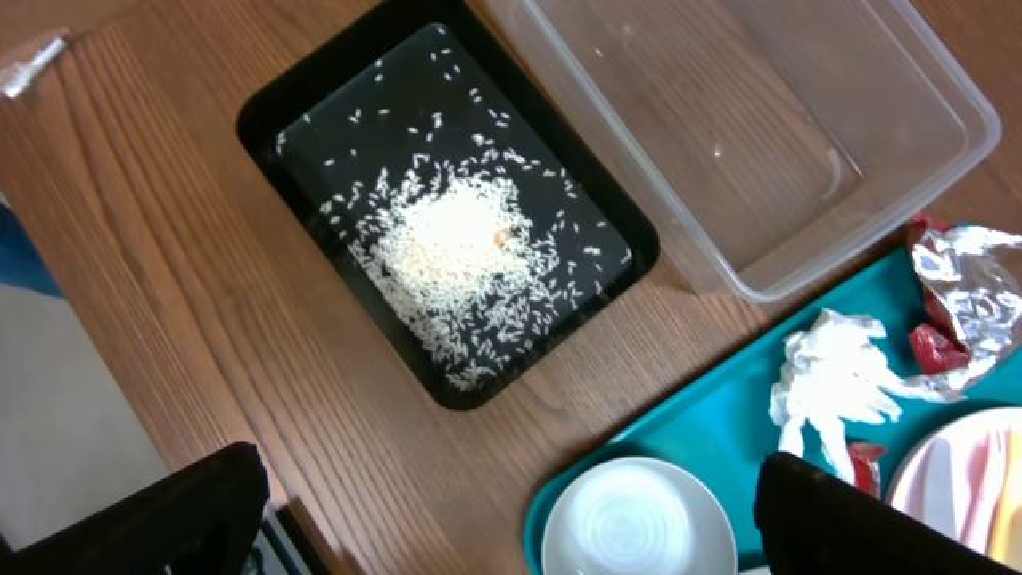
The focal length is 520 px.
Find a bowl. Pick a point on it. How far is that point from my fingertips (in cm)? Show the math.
Where the fingertips would meet: at (507, 472), depth ≈ 9.5 cm
Bowl: at (636, 521), depth ≈ 36.3 cm
Forward = object depth − fingertip depth = 36.3 − 9.5 = 26.8 cm
Right of the fingertips ≈ 8.8 cm
Down from the fingertips ≈ 13.0 cm
Distance = √(forward² + right² + down²) = √(26.8² + 8.8² + 13.0²) = 31.1 cm
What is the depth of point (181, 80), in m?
0.413
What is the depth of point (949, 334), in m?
0.346
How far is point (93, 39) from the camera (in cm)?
41.8
